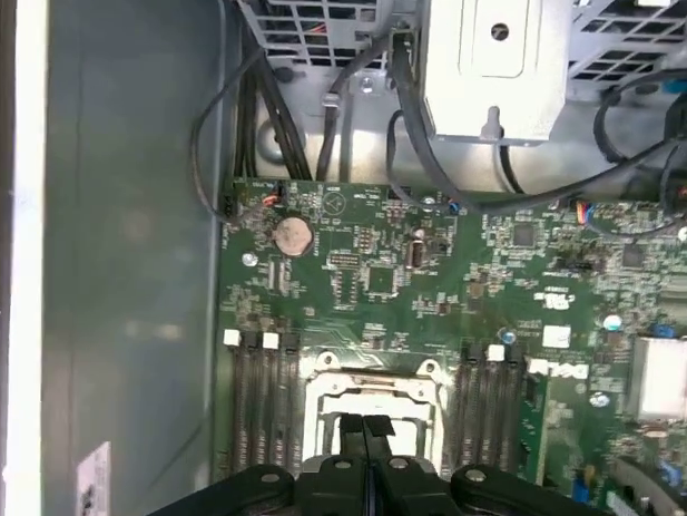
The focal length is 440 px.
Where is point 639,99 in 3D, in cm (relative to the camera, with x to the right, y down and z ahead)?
(16.5, -8.8, 24.6)

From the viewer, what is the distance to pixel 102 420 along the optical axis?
14.0 centimetres

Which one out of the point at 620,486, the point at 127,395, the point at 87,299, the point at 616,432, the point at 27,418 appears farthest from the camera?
the point at 616,432

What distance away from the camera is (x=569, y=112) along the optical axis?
24.6cm

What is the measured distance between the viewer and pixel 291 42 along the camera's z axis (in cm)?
21.5

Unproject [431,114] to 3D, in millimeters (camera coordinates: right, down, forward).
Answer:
(31, -50, 155)

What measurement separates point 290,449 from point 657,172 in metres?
0.247

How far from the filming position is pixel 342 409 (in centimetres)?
23.8

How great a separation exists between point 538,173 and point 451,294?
84mm

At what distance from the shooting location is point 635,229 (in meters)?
0.235

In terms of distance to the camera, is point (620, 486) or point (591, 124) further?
point (591, 124)

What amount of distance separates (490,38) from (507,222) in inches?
4.24

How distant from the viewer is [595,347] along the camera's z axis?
0.238 meters

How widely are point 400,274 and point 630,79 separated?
0.158 meters

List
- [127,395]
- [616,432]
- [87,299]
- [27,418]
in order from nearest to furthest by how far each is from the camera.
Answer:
[27,418], [87,299], [127,395], [616,432]

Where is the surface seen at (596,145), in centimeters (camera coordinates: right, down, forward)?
(14.1, -6.3, 24.6)

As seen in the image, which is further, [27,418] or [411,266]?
[411,266]

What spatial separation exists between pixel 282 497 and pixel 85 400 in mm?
72

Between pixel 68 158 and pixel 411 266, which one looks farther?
pixel 411 266

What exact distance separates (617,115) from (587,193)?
49 millimetres

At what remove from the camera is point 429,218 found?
238 millimetres

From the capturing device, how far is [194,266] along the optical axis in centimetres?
21.3

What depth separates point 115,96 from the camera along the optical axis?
137 mm
